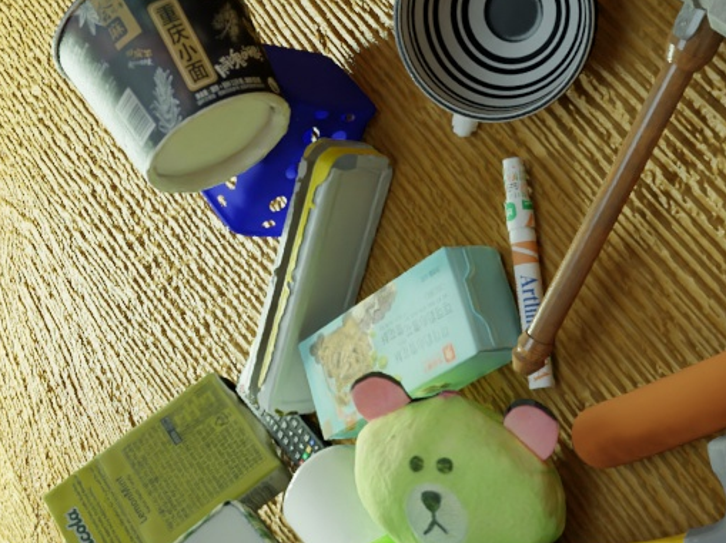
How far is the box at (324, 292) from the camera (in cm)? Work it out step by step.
Edges: (354, 141), (275, 414)
Actual size across the view ≈ 20.5 cm
Size in pixels = √((354 − 275)² + (414 − 141)²) = 284 px
Focal length ≈ 1310 px
Distance from the camera = focal length × actual size / size in pixels = 1310 × 20.5 / 284 = 94.6 cm
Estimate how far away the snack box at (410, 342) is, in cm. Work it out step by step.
Edges: (309, 382), (513, 290)
Actual size across the view ≈ 15.1 cm
Size in pixels = √((513 − 309)² + (382 − 290)²) = 224 px
Distance from the camera = focal length × actual size / size in pixels = 1310 × 15.1 / 224 = 88.3 cm
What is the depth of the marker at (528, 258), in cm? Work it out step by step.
Edges: (511, 156), (543, 390)
Actual size across the view ≈ 14.8 cm
Size in pixels = √((543 − 511)² + (390 − 156)²) = 236 px
Distance from the camera = focal length × actual size / size in pixels = 1310 × 14.8 / 236 = 82.2 cm
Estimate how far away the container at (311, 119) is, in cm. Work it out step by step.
Edges: (328, 57), (251, 237)
Actual size across the view ≈ 14.2 cm
Size in pixels = √((328 − 251)² + (237 − 57)²) = 196 px
Distance from the camera = focal length × actual size / size in pixels = 1310 × 14.2 / 196 = 94.9 cm
